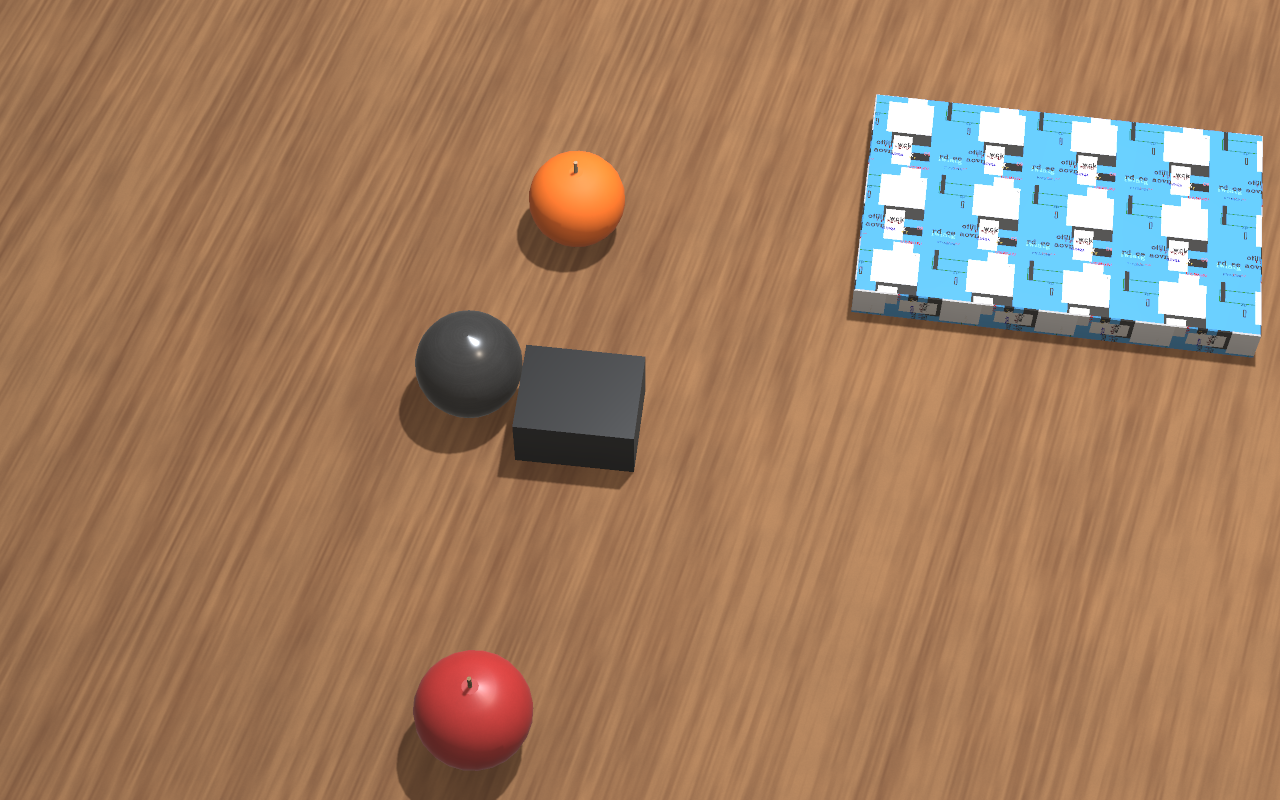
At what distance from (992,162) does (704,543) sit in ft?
1.09

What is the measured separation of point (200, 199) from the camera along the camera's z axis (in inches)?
65.13

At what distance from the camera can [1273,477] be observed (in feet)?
5.06

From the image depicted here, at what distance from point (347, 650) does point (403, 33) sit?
475mm

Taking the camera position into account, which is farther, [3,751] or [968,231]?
[968,231]

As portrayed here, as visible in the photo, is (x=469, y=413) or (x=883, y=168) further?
(x=883, y=168)

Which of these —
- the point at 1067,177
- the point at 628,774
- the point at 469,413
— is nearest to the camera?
the point at 628,774

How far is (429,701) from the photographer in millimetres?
1400

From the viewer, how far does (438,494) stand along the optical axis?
153.5 cm

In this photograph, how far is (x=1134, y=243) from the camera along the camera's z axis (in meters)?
1.60

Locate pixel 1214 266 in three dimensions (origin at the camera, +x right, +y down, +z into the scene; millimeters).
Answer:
(367, -85, 1593)

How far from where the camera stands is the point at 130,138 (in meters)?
1.68

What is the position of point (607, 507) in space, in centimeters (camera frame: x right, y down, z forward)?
(-2.0, 6.6, 153.0)

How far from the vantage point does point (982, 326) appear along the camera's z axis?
159.9 centimetres

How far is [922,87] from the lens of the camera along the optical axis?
170.4 centimetres

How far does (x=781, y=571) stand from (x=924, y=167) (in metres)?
0.30

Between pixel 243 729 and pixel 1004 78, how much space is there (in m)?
0.68
